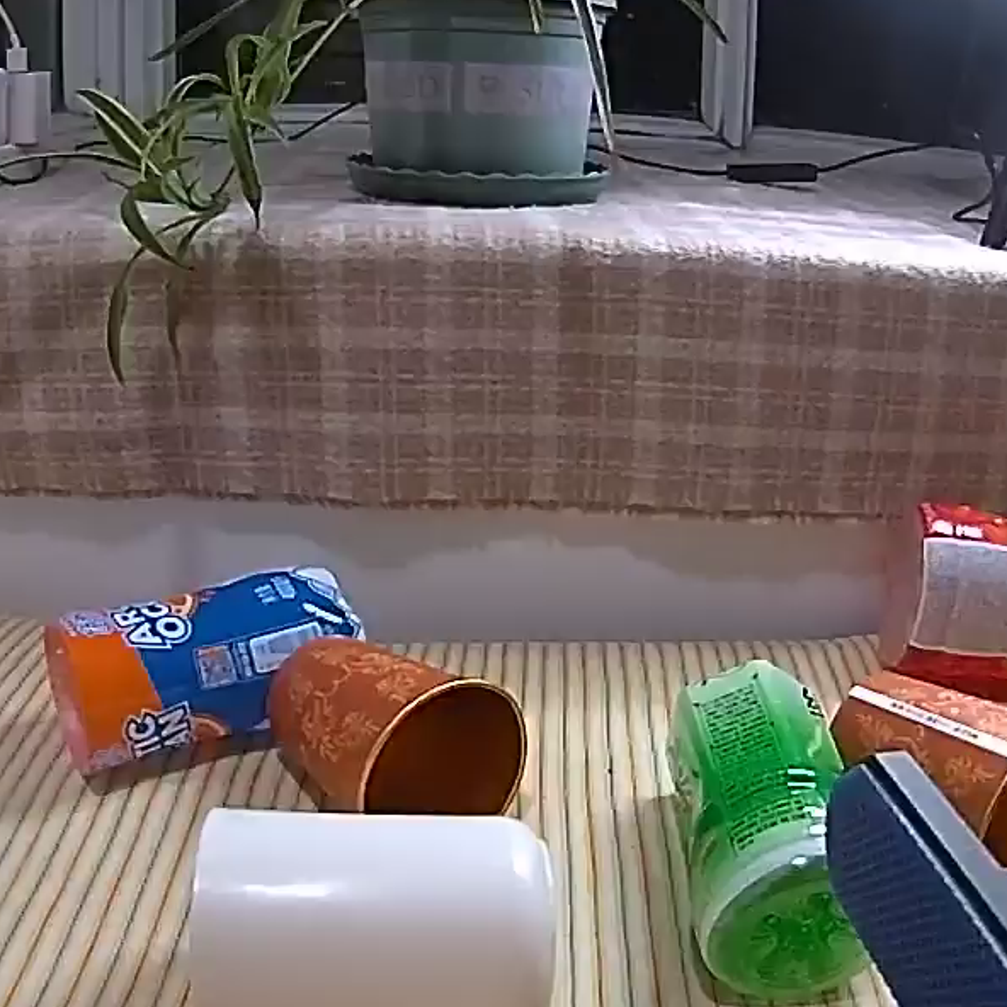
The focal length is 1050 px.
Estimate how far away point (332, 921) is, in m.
0.25
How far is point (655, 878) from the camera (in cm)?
34.1
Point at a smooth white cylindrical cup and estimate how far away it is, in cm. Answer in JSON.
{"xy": [376, 934], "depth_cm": 24.9}
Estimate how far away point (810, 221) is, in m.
0.53
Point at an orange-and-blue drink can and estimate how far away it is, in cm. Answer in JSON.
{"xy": [194, 667], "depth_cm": 38.5}
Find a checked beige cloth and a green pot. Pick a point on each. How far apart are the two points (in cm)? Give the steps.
Checked beige cloth: at (551, 369), depth ≈ 46.7 cm
Green pot: at (483, 63), depth ≈ 50.8 cm
Difference across the image ≈ 16.4 cm
Depth difference = 50.8 - 46.7 = 4.1 cm
Straight-line distance = √(difference across the image² + depth difference²) = √(16.4² + 4.1²) = 16.9 cm
